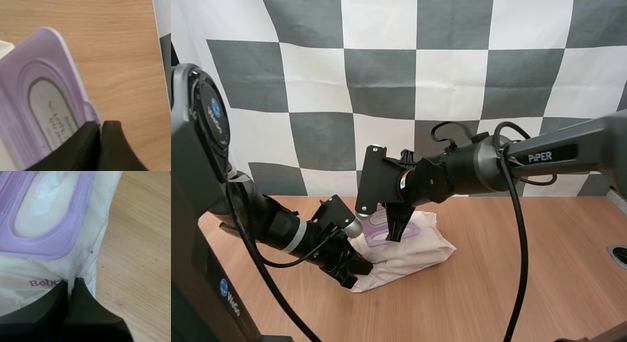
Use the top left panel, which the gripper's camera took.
Prompt: Quick one: depth of point column 91, row 39?
Response: ~0.244 m

Prompt: Quick one: depth of point column 130, row 52?
Response: ~0.263 m

Prompt: Quick one: depth of point column 150, row 74?
Response: ~0.272 m

Prompt: Quick one: depth of point column 73, row 159?
Response: ~0.080 m

Prompt: Quick one: depth of point column 138, row 150?
Response: ~0.257 m

